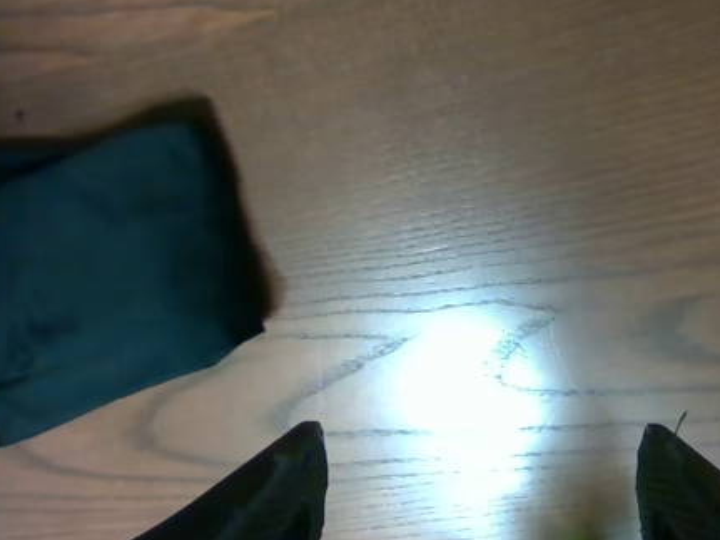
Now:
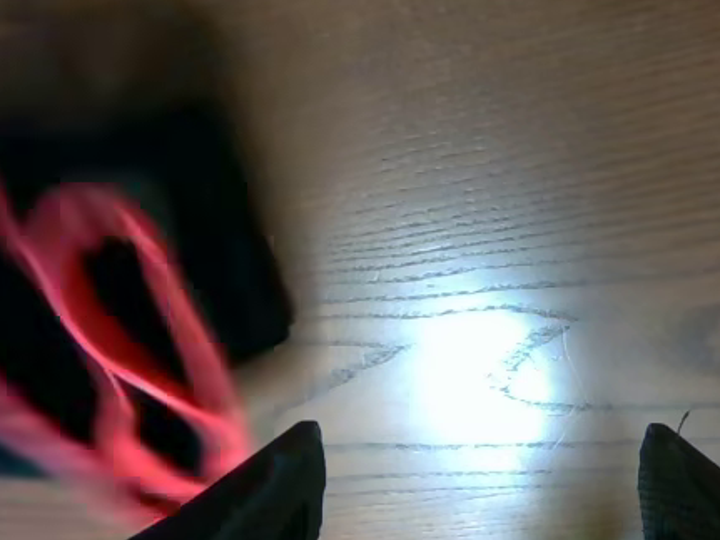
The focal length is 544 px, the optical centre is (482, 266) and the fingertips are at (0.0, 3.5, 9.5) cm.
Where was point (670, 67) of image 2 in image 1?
[637, 92]
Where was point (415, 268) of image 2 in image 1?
[418, 267]
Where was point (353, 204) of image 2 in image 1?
[363, 211]
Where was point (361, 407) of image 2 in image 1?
[369, 395]
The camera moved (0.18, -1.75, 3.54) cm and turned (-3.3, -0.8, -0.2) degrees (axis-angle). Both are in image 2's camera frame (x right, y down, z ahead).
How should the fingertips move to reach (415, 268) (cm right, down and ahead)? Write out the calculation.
Match in image 1: (418, 267)
Lens distortion: small
Without the rotation = (418, 267) rotated by (3.3, 0.8, 0.2) degrees = (426, 235)
Parallax in y = 235 - 268 = -33 px
Pixels from centre = 235 - 266 = -31 px
Depth = (focal length * move down - pixels from centre * move ahead) / parallax = (544 * (-1.75) - (-31) * 3.54) / (-33) = (-952 - (-109.74)) / (-33) = -842.26 / (-33) = 25.5 cm
Right of the camera = (x - centre x) * depth / focal length = (415 - 482) * 25.5 / 544 = -3.1 cm
Down from the camera = (y - centre y) * depth / focal length = (268 - 266) * 25.5 / 544 = 0.1 cm
From the fingertips = (right, down, depth) - fingertips = (-3.1, 0.1, 25.5) - (0.0, 3.5, 9.5) = (-3.1, -3.4, 16.0) cm
Between the fingers? no
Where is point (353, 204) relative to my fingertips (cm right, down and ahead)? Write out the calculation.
Match in image 1: (363, 211)
Lens distortion: small
Without the rotation = (363, 211) rotated by (3.3, 0.8, 0.2) degrees = (370, 179)
Parallax in y = 179 - 204 = -25 px
Pixels from centre = 179 - 266 = -87 px
Depth = (focal length * move down - pixels from centre * move ahead) / parallax = (544 * (-1.75) - (-87) * 3.54) / (-25) = (-952 - (-307.98)) / (-25) = -644.02 / (-25) = 25.8 cm
Right of the camera = (x - centre x) * depth / focal length = (353 - 482) * 25.8 / 544 = -6.1 cm
Down from the camera = (y - centre y) * depth / focal length = (204 - 266) * 25.8 / 544 = -2.9 cm
From the fingertips = (right, down, depth) - fingertips = (-6.1, -2.9, 25.8) - (0.0, 3.5, 9.5) = (-6.1, -6.4, 16.3) cm
Between the fingers? no
